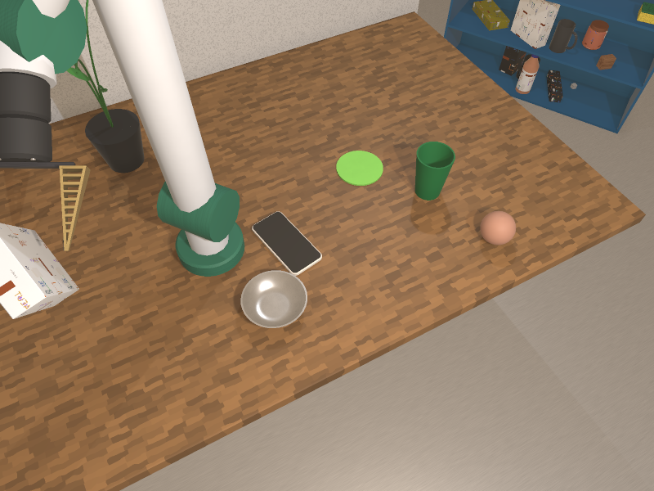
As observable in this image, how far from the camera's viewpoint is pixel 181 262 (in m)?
1.009

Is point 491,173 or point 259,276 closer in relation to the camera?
point 259,276

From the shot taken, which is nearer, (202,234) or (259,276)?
(202,234)

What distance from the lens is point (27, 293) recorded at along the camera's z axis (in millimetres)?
522

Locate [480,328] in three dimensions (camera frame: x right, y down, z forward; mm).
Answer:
(503, 272, 1740)

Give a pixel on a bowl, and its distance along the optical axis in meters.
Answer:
(274, 299), 0.972 meters

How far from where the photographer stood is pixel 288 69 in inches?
54.34

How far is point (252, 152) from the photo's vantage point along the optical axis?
3.936ft

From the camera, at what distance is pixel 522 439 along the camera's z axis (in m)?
1.532

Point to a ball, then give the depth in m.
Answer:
[498, 227], 1.003 m

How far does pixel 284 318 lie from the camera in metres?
0.948

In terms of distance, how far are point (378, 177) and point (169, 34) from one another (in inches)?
23.56

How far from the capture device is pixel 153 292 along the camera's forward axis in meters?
0.984

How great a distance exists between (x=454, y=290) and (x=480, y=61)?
192.5 cm

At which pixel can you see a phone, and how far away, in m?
[287,243], 1.041 m

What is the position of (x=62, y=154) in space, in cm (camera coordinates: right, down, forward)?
(-59.5, -20.5, 119.4)

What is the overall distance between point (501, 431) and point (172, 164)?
1248mm

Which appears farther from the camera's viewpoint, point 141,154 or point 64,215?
point 141,154

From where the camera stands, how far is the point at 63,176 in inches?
23.66

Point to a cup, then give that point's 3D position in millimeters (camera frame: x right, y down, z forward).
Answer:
(432, 176), at (208, -137, 1048)

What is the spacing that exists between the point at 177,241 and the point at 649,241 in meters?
1.747
